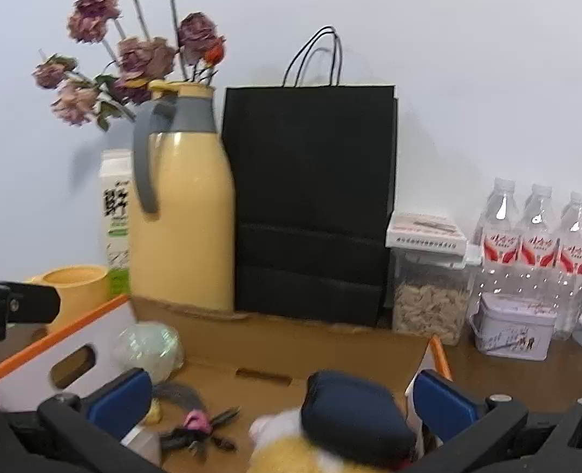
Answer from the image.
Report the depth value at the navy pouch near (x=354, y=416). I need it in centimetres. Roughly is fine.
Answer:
21 cm.
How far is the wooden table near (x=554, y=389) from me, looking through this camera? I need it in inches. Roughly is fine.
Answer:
15 in.
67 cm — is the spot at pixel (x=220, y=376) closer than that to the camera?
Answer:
Yes.
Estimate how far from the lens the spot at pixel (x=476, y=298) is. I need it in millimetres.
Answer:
529 mm.
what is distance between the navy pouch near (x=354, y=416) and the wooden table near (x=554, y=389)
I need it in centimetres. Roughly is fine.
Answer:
32 cm.
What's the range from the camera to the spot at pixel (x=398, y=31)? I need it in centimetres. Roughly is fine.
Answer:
56 cm.
